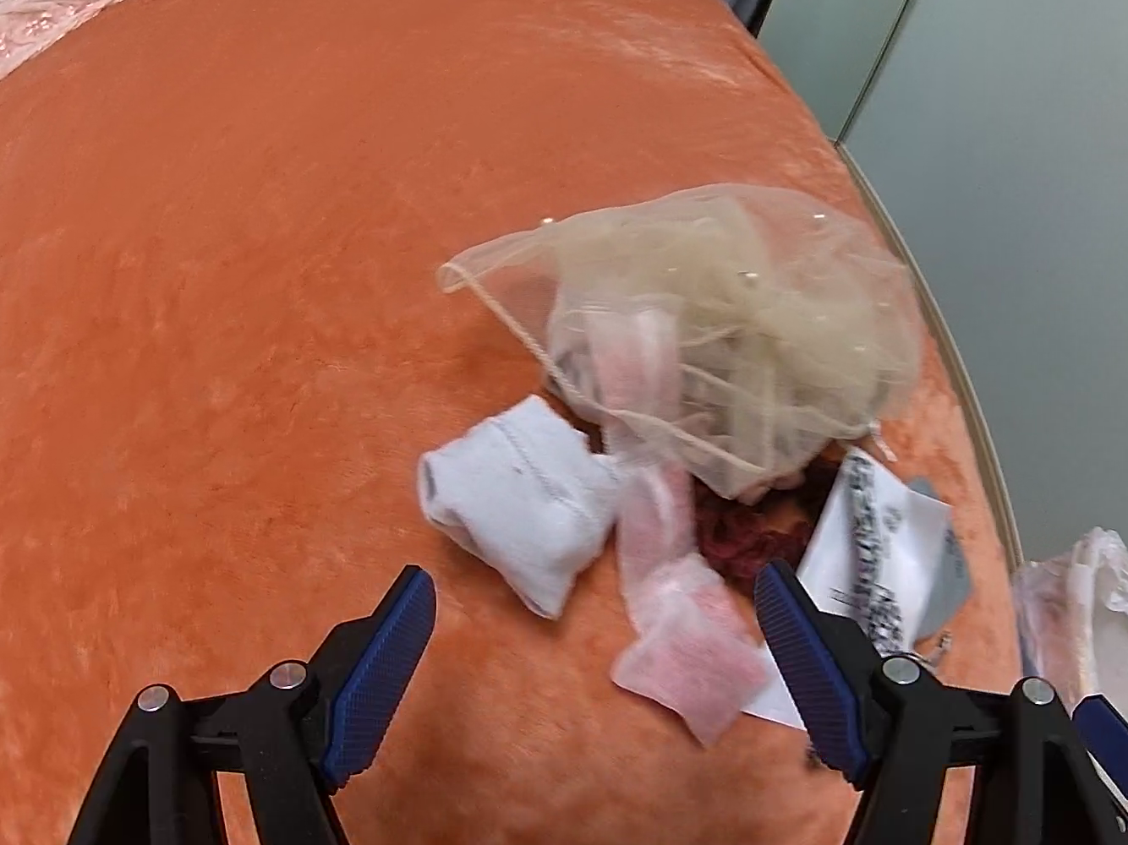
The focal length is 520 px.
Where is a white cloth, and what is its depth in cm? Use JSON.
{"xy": [522, 493], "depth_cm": 15.4}
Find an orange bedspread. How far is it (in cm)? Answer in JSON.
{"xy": [193, 352], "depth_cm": 18.5}
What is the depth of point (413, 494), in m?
0.186
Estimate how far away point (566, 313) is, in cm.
17.9
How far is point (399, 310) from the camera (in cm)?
22.6
